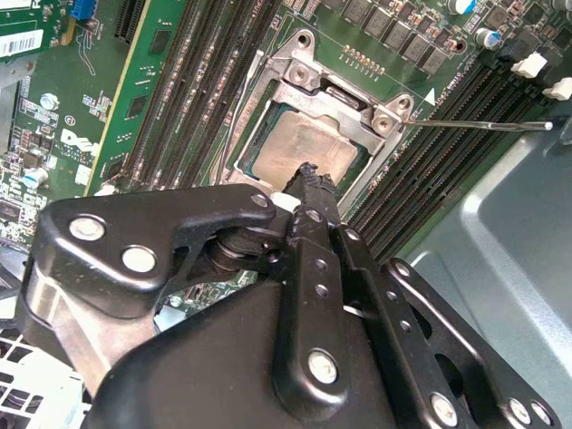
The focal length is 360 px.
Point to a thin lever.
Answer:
(477, 124)

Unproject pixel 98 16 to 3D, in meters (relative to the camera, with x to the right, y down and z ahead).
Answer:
(-0.080, -0.084, 0.151)

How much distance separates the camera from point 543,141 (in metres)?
0.174

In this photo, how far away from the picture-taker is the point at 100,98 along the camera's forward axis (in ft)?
0.556

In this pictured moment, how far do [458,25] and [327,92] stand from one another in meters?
0.062

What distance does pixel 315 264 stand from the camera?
9.0cm

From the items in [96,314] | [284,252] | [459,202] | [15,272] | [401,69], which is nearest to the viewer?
[96,314]

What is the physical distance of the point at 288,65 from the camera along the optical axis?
0.160 metres

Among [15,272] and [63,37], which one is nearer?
[63,37]

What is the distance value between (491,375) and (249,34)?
0.149 meters

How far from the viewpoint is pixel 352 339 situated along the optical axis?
8.2 centimetres

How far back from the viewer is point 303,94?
0.532ft

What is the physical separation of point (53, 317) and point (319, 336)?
51 millimetres

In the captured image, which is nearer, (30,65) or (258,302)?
(258,302)

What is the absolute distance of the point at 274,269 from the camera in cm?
10.6

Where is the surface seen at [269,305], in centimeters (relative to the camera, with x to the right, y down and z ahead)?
(-0.4, 2.0, 7.9)

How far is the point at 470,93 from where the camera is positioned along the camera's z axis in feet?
0.551

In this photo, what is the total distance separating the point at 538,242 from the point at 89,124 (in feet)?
0.710
